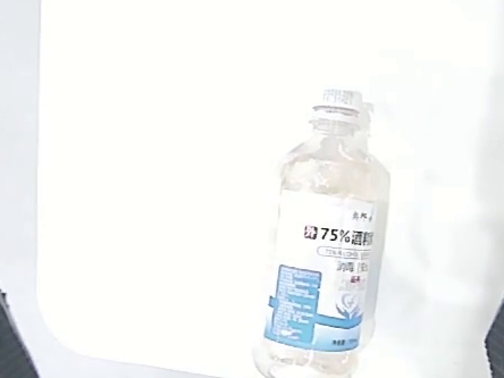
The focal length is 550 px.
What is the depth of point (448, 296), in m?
0.354
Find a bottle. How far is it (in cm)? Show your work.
Pixel: (332, 182)
Edge pixels: (276, 231), (381, 247)
Span in pixels = sqrt((381 - 276)**2 + (247 - 231)**2) = 106 px
Real span ~ 6.5 cm
Distance from the camera = focal length * real span / span in pixels = 550 * 6.5 / 106 = 33.7 cm
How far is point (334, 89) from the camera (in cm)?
32.9
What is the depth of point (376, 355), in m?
0.368
